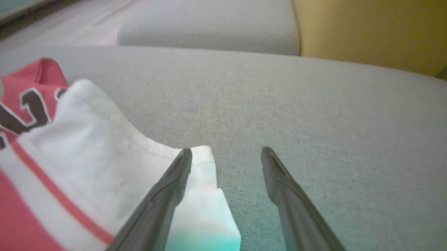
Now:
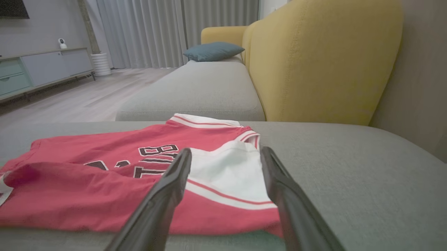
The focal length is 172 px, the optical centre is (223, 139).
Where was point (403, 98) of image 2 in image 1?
out of view
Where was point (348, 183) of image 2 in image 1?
[405, 168]
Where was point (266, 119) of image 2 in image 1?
[301, 51]
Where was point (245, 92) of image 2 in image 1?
[279, 10]
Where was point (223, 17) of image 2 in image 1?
out of view
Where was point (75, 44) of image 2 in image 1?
out of view
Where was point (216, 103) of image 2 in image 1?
[237, 25]
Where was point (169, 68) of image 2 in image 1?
out of view
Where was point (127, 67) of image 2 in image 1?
out of view
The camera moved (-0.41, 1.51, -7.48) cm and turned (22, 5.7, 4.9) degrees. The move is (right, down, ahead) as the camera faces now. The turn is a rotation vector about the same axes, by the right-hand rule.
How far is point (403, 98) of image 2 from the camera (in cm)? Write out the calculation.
Same point in image 1: out of view, so can't triangulate
Estimated depth ≈ 43.4 cm
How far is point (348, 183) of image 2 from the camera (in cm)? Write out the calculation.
Same point in image 1: (405, 168)
Lens distortion: too large to triangulate
Estimated depth ≈ 23.4 cm
